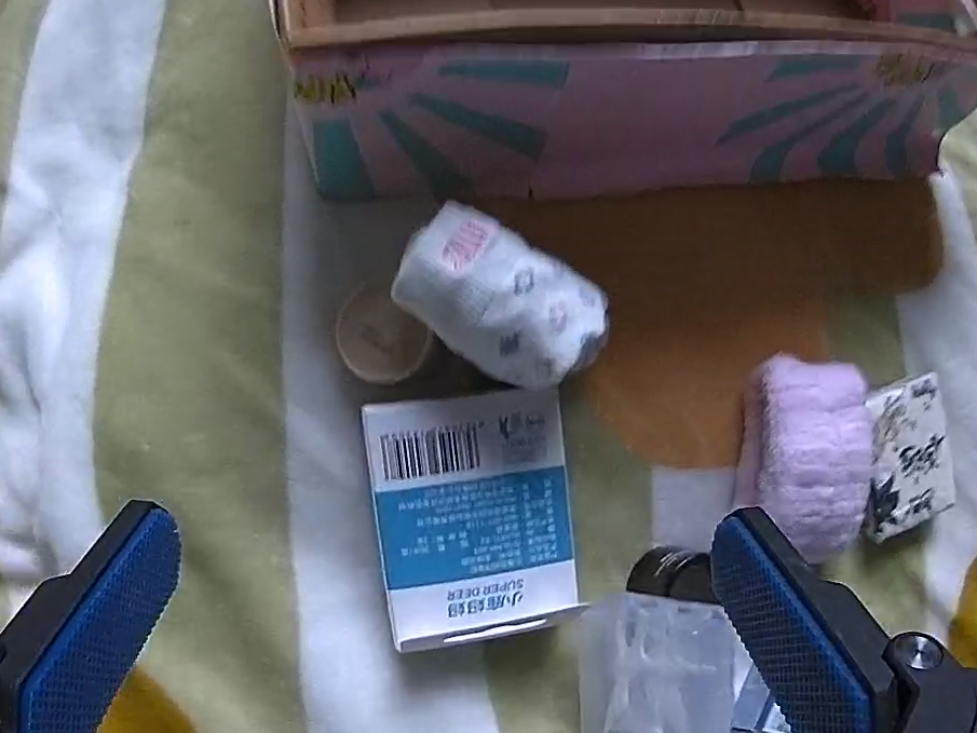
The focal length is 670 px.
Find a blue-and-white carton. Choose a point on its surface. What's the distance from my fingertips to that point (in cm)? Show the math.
Where the fingertips would meet: pixel (447, 503), depth ≈ 13.1 cm
Blue-and-white carton: pixel (470, 517), depth ≈ 21.0 cm
Forward = object depth - fingertip depth = 21.0 - 13.1 = 7.9 cm
Right of the fingertips ≈ 0.7 cm
Down from the fingertips ≈ 2.6 cm
Straight-line distance = √(forward² + right² + down²) = √(7.9² + 0.7² + 2.6²) = 8.3 cm
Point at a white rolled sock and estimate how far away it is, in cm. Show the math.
Pixel: (502, 298)
Opposite edges: (462, 358), (536, 248)
Size in pixels = √((536 - 462)² + (358 - 248)²) = 133 px
Real size ≈ 4.1 cm
Distance = focal length × real size / size in pixels = 670 × 4.1 / 133 = 20.7 cm
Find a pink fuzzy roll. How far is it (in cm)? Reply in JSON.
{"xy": [809, 459], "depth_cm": 21.6}
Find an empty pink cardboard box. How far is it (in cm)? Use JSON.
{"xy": [619, 120], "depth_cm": 22.6}
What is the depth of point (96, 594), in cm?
8.1
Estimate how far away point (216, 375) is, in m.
0.227
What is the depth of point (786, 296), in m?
0.260
